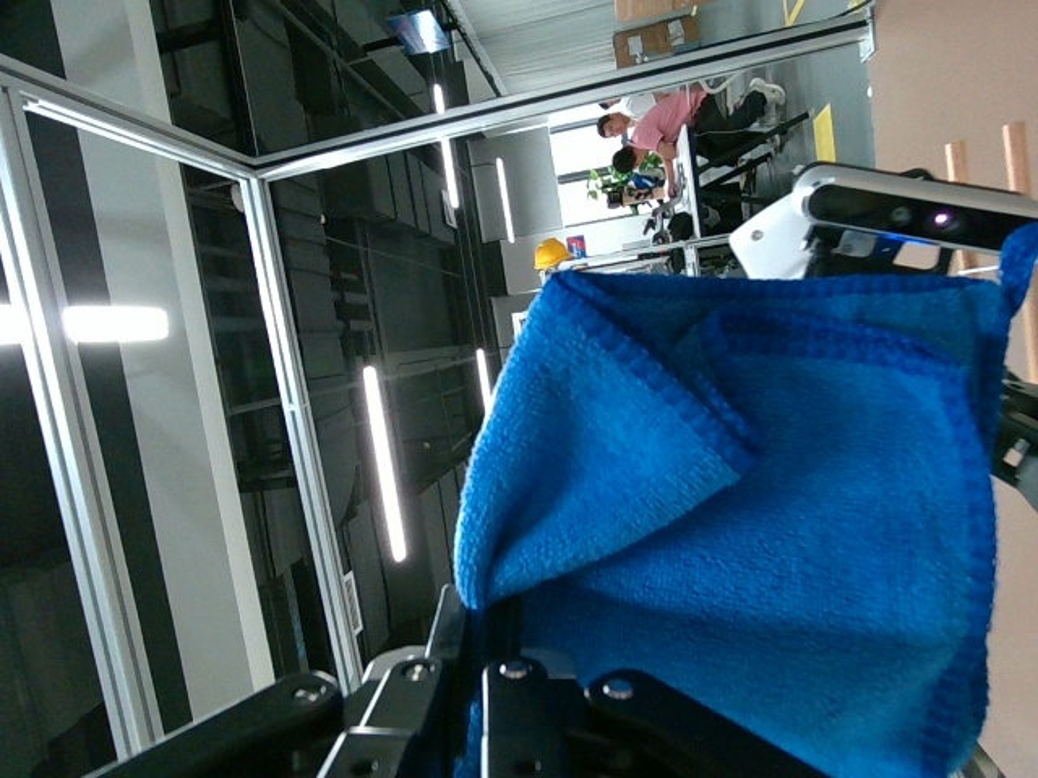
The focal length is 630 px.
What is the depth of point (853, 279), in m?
0.146
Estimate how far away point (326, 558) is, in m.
1.306
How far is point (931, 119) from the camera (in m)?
0.818
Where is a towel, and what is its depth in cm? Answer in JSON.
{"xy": [725, 495], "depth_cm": 14.2}
